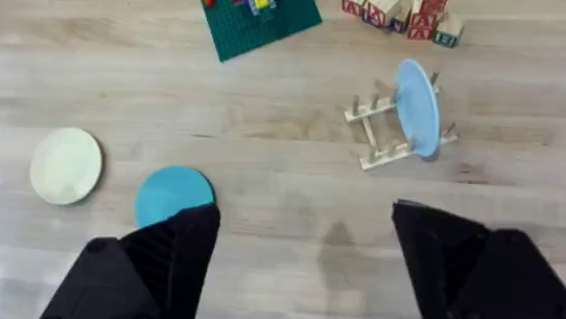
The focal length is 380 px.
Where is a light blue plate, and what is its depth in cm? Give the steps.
Pixel: (177, 189)
Opposite edges: (136, 204), (204, 178)
Size in the image = sqrt((204 - 136)^2 + (204 - 178)^2) = 73 px
Physical size: about 10.7 cm
Depth = focal length * physical size / size in the image = 380 * 10.7 / 73 = 55.7 cm
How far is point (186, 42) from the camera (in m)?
0.581
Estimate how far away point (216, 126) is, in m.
0.552
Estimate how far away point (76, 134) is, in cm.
57.4
